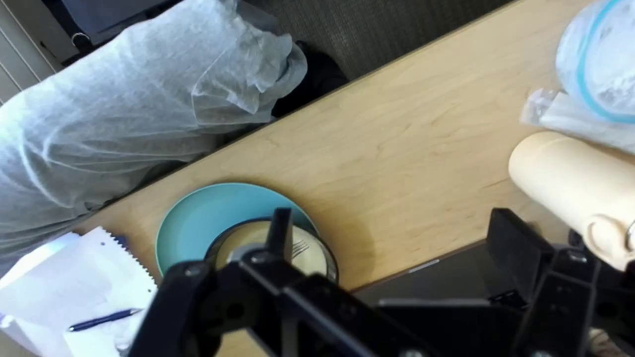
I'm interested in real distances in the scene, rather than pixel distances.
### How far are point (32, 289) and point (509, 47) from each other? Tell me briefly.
That's roughly 30.3 in.

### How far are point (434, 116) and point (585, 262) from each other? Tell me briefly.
That's roughly 16.5 in.

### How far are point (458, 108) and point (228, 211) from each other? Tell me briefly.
That's roughly 14.4 in.

